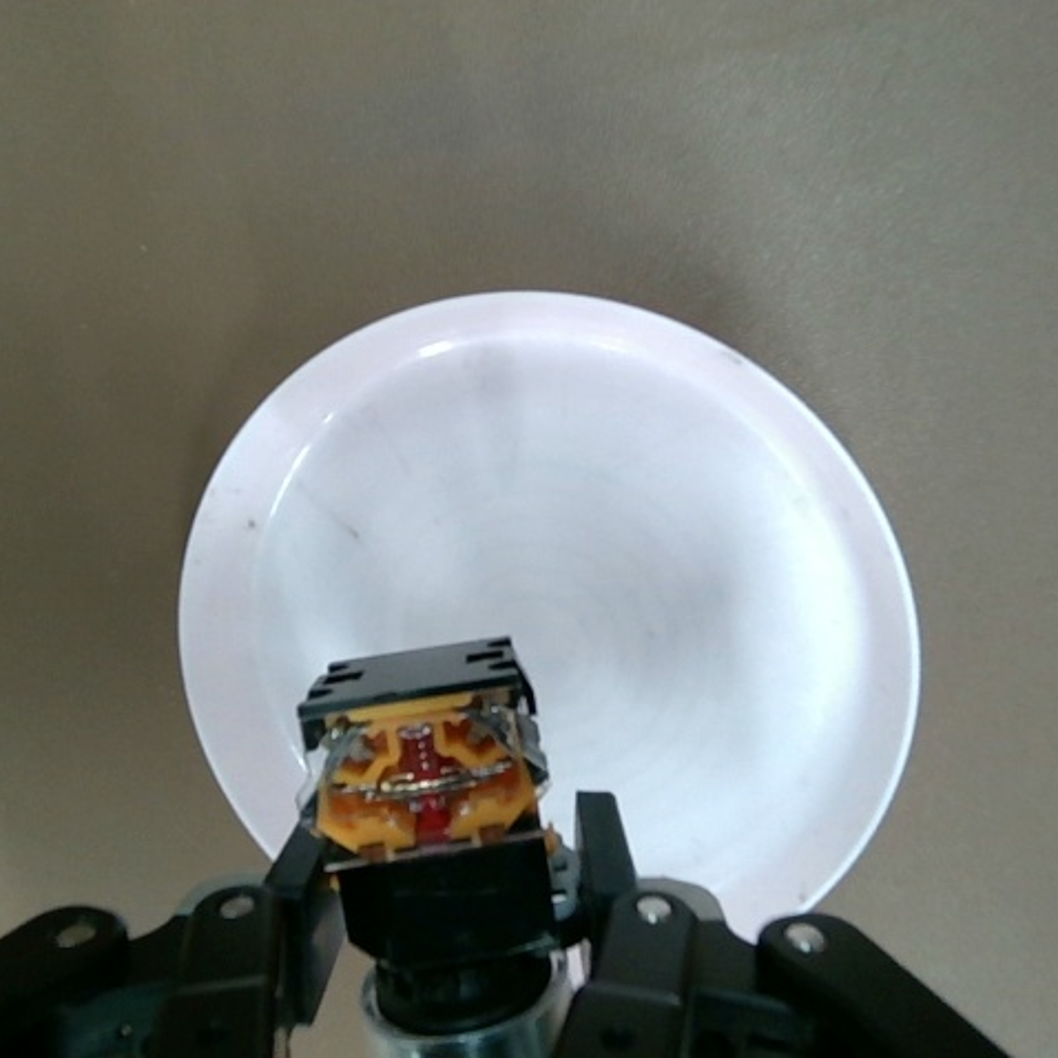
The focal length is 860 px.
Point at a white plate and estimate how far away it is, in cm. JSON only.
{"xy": [563, 472], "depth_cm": 21.4}
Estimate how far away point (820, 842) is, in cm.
21.5
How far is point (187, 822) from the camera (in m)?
0.263
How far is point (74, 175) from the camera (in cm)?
21.9
